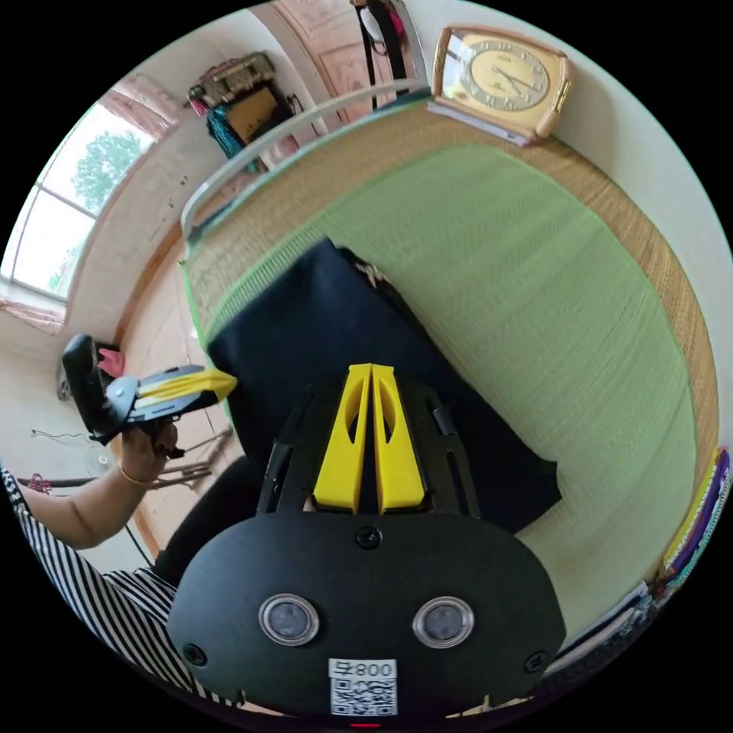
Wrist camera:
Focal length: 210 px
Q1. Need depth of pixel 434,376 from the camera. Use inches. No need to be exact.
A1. 8 inches

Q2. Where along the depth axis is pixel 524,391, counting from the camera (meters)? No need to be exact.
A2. 0.20 meters

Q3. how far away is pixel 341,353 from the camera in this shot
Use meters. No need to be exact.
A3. 0.22 meters

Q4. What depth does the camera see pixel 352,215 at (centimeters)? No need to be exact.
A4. 29 centimeters

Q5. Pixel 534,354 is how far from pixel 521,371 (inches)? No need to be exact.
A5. 1 inch

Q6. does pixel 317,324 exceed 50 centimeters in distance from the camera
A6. nope

